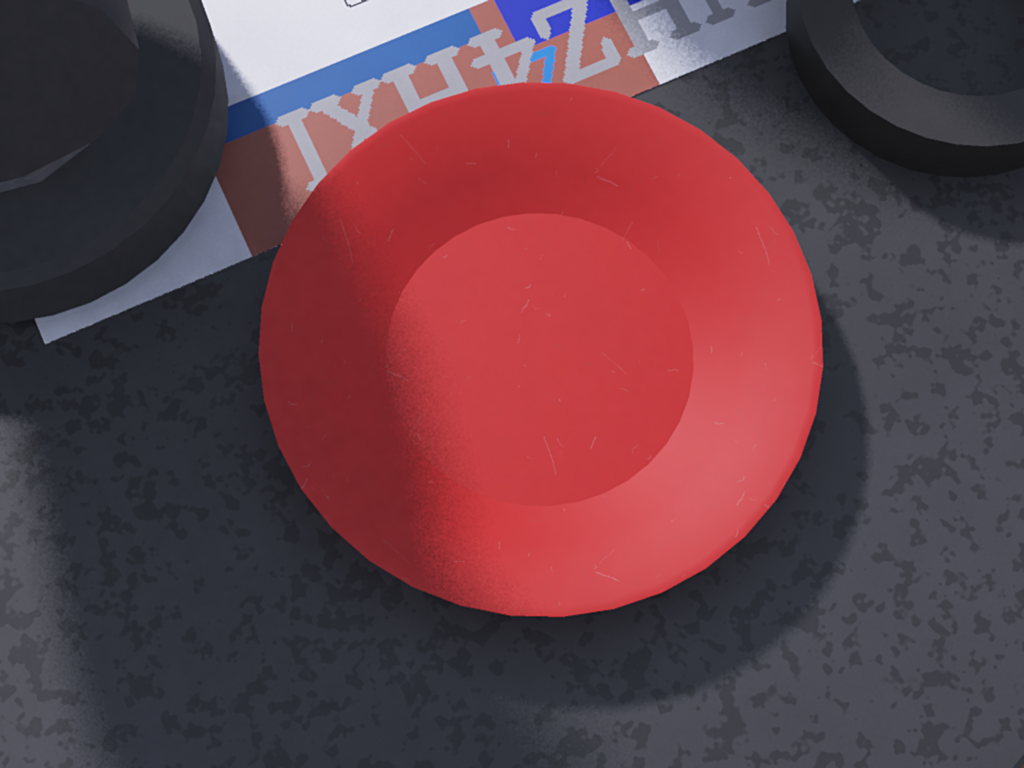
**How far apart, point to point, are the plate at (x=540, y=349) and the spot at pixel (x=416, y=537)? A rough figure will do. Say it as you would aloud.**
Seven centimetres.

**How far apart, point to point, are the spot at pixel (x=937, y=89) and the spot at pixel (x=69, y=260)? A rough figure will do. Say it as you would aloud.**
Twenty-seven centimetres.

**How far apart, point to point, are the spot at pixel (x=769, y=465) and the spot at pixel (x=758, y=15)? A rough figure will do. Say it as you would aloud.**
Sixteen centimetres.

